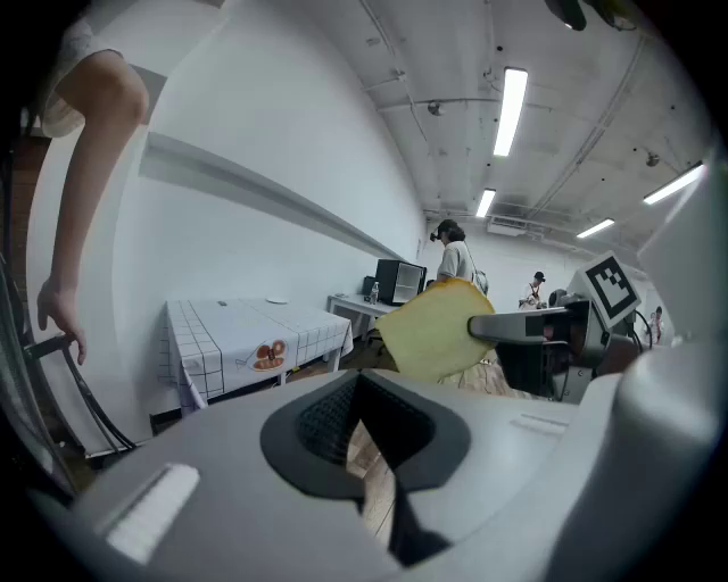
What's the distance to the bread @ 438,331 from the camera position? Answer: approx. 0.20 m
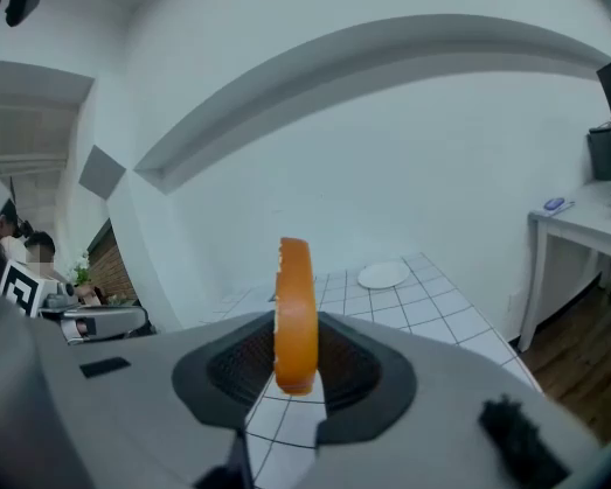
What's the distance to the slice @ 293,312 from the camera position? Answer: approx. 0.10 m
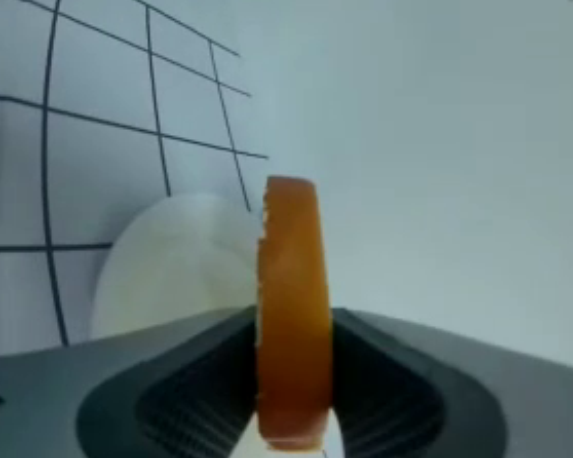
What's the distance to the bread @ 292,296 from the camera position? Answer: approx. 0.10 m
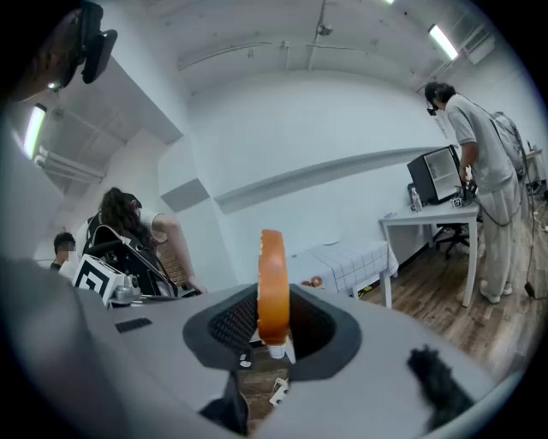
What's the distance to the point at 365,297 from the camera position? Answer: approx. 1.14 m
